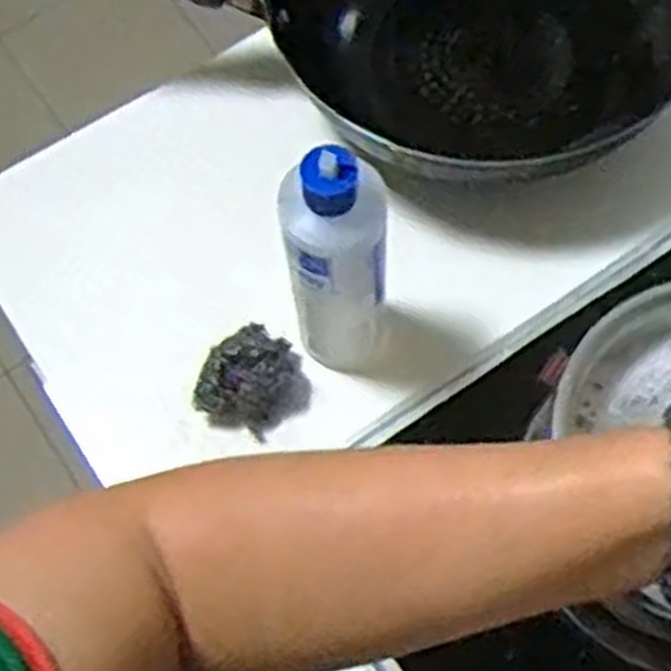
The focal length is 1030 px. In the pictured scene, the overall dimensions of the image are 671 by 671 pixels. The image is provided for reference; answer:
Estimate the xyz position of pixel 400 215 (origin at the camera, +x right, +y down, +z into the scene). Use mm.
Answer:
(49, -90, 784)

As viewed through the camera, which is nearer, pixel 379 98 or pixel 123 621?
pixel 123 621

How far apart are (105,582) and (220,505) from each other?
0.169 feet

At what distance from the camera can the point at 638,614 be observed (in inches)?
24.02

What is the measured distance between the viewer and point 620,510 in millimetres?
347

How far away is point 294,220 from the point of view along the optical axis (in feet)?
2.026

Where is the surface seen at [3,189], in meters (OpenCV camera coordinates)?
(-0.274, -0.120, 0.870)

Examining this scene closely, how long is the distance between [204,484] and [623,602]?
332mm

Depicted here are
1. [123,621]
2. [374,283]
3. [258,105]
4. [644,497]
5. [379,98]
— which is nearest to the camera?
[644,497]

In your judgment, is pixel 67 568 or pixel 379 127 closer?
pixel 67 568

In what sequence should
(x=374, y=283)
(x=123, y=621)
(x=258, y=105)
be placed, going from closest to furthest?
(x=123, y=621), (x=374, y=283), (x=258, y=105)

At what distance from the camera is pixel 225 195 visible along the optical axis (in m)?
0.951

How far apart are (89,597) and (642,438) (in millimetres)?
208

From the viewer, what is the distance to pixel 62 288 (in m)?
0.938

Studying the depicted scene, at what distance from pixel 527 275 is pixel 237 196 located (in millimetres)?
277

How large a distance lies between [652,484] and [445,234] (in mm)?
485

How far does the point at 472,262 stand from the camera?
83.4cm

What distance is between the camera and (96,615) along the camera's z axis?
380mm

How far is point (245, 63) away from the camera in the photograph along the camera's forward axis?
0.899 meters

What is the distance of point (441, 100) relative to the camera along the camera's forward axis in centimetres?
83.9

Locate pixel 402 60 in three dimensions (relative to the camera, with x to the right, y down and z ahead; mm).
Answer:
(53, -216, 827)

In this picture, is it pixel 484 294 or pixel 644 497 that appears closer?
pixel 644 497

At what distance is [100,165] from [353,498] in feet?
1.999
